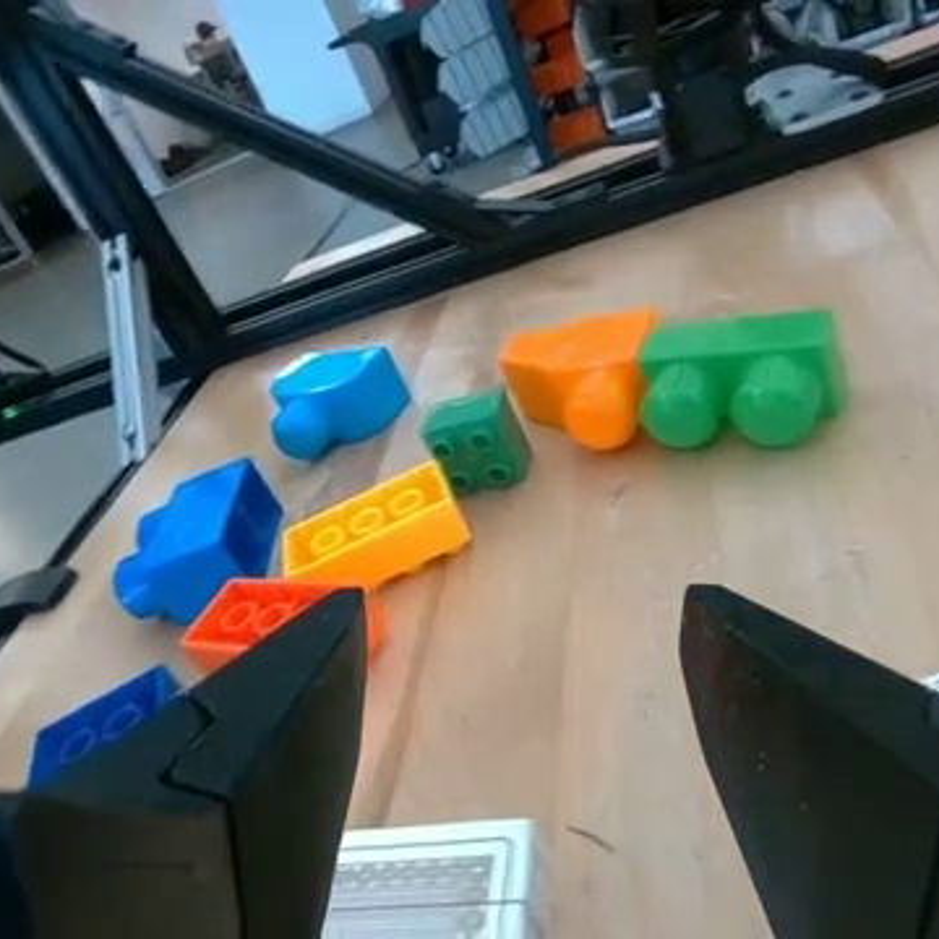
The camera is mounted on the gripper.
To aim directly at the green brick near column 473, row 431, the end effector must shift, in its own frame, down.
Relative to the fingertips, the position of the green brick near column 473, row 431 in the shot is higher.
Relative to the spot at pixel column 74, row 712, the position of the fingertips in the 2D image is higher.
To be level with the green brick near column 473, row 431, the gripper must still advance 20 centimeters.
